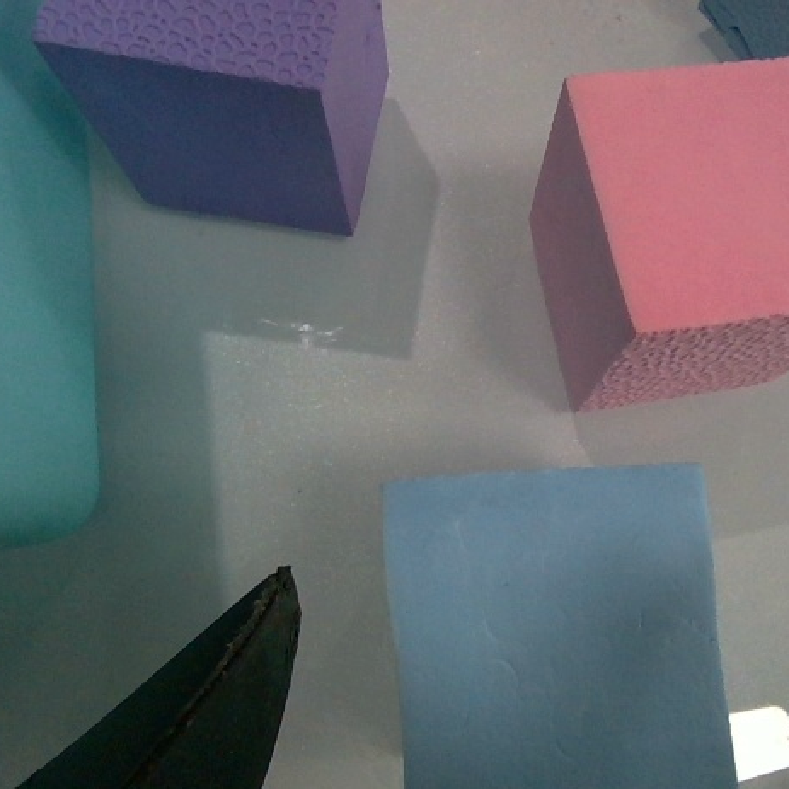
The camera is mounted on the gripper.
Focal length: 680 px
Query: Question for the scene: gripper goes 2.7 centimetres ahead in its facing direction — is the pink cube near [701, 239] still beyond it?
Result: yes
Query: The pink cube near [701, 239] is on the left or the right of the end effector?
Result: Right.
